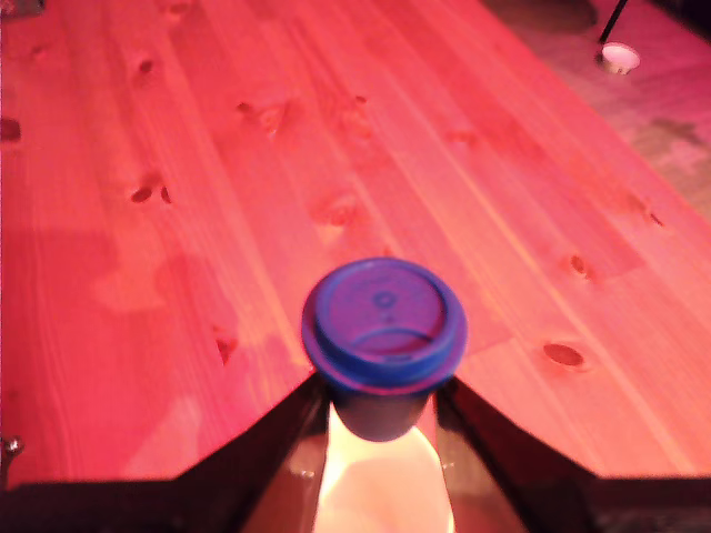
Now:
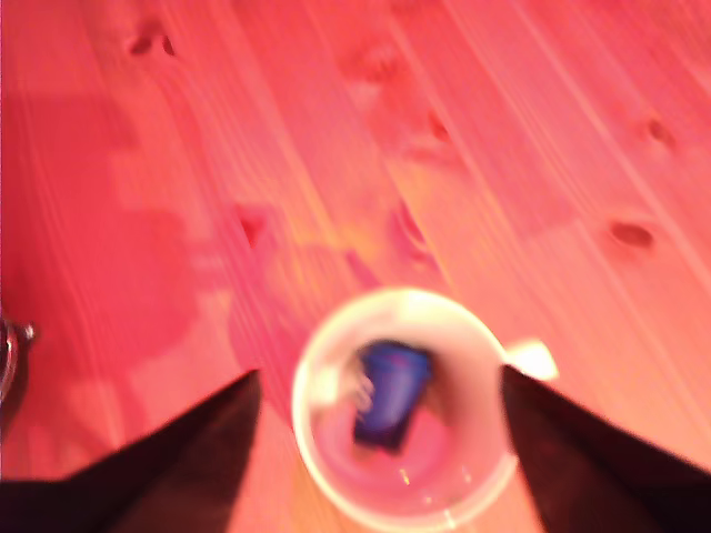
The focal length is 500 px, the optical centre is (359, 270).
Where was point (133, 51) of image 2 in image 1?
[135, 199]
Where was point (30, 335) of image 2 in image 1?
[13, 449]
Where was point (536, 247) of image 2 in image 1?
[478, 364]
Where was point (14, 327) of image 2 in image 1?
[4, 441]
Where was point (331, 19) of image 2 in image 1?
[304, 174]
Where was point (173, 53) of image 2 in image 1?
[170, 201]
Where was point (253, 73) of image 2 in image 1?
[236, 217]
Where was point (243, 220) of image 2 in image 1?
[219, 341]
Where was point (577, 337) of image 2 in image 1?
hidden
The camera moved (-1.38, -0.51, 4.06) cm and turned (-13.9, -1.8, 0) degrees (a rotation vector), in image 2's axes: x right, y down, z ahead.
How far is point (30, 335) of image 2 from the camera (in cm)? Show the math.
In image 1: (13, 449)
Lens distortion: small
With the camera's turn undone = (13, 449) rotated by (13.9, 1.8, 0) degrees = (53, 319)
Disparity in x = 53 − 30 = 23 px
Pixels from centre = 53 − 359 = -306 px
Depth = (focal length × move right − pixels from centre × move ahead) ÷ disparity = (500 × (-1.38) − (-306) × 4.06) ÷ 23 = (-690 − (-1242.36)) ÷ 23 = 552.36 ÷ 23 = 24.0 cm
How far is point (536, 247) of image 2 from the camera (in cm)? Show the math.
In image 1: (478, 364)
Lens distortion: small
With the camera's turn undone = (478, 364) rotated by (13.9, 1.8, 0) degrees = (493, 242)
Disparity in x = 493 − 536 = -43 px
Pixels from centre = 493 − 359 = 134 px
Depth = (focal length × move right − pixels from centre × move ahead) ÷ disparity = (500 × (-1.38) − 134 × 4.06) ÷ (-43) = (-690 − 544.04) ÷ (-43) = -1234.04 ÷ (-43) = 28.7 cm
